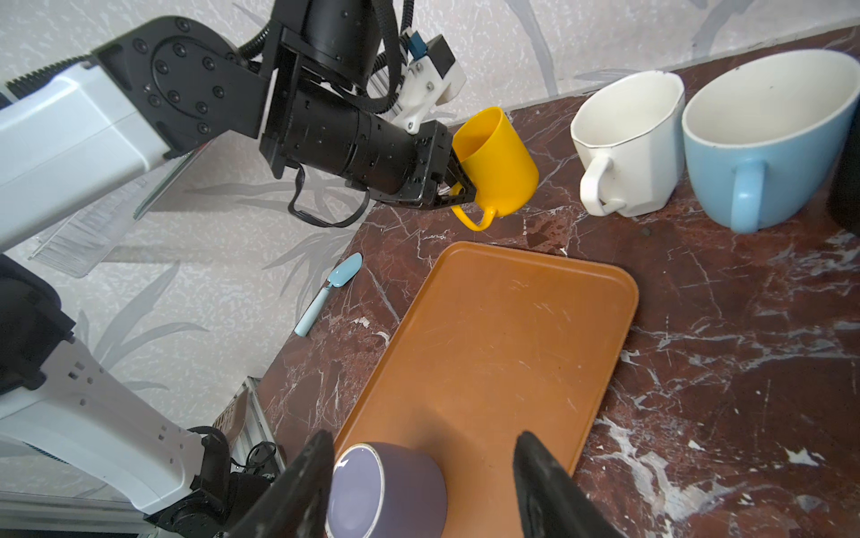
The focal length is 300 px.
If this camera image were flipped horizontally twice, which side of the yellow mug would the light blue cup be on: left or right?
Right.

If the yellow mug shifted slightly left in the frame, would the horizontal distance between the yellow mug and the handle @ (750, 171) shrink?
No.

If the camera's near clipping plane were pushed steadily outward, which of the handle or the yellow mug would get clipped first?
The handle.

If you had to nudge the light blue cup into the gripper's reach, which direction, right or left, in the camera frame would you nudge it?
Left.

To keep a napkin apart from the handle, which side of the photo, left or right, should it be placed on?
Left.

